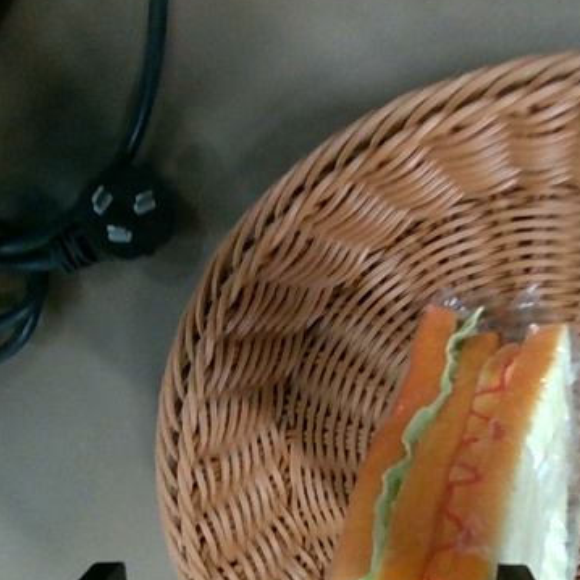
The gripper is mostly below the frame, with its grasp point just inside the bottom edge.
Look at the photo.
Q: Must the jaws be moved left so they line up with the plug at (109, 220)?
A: yes
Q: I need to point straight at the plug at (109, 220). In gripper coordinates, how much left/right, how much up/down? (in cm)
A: 8.4 centimetres to the left, 9.7 centimetres up
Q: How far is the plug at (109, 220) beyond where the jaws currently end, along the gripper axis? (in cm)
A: approx. 9.3 centimetres
